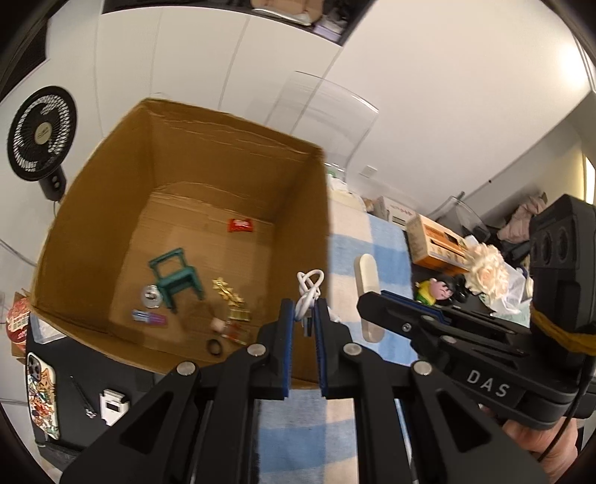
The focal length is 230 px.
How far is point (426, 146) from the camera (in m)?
1.163
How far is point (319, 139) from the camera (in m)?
1.173
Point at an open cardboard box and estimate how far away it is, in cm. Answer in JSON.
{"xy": [224, 149], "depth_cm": 30.8}
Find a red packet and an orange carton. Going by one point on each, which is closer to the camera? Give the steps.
Red packet: at (240, 225), depth ≈ 41.1 cm
Orange carton: at (434, 242), depth ≈ 60.2 cm
Compare the depths: 41.1 < 60.2
Closer: red packet
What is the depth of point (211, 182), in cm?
37.3
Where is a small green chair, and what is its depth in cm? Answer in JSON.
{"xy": [175, 276], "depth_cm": 27.7}
